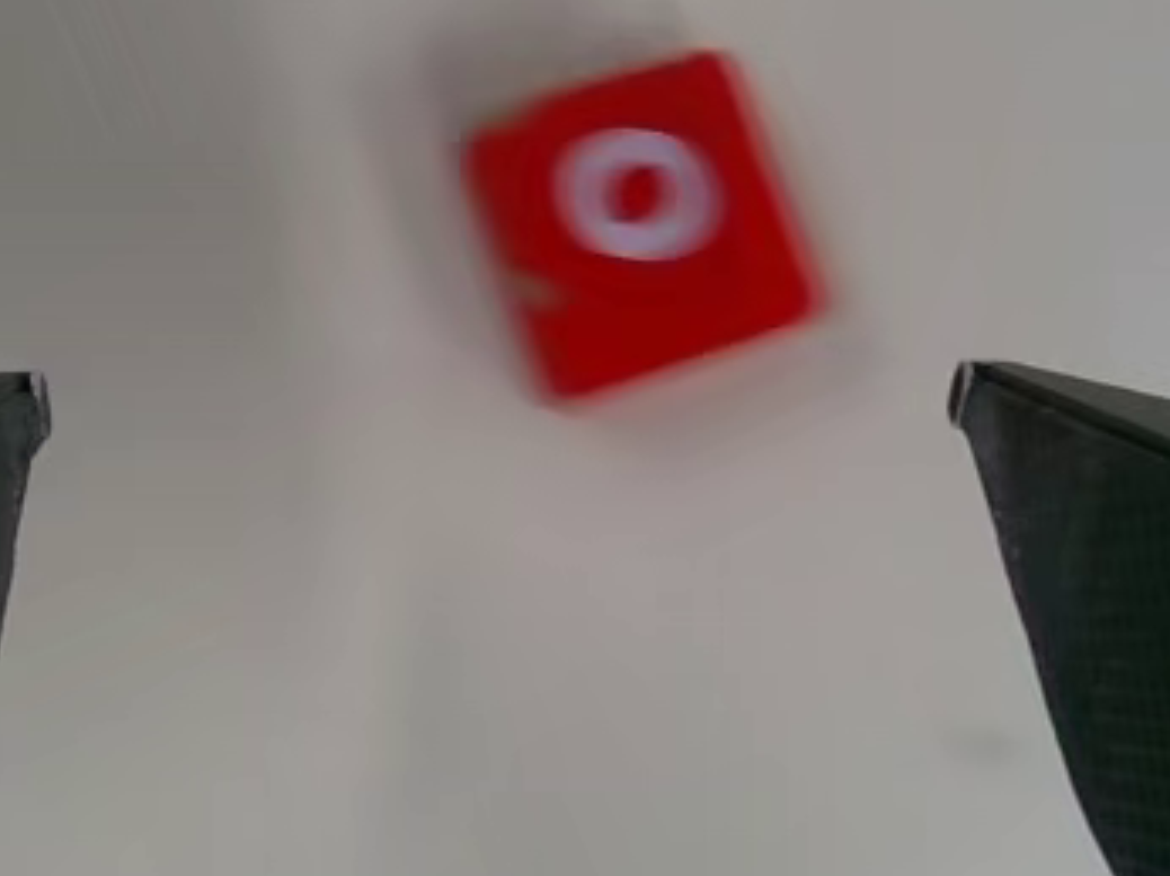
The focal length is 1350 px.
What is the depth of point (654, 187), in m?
0.152
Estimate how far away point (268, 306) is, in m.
0.158
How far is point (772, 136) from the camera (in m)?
0.167
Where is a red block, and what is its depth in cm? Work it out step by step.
Pixel: (630, 201)
Endpoints: (592, 83), (687, 358)
Span in the image = √((687 - 592)² + (358 - 83)²) = 291 px
Real span ≈ 3.4 cm
Distance = focal length × real span / span in the image = 1350 × 3.4 / 291 = 15.8 cm
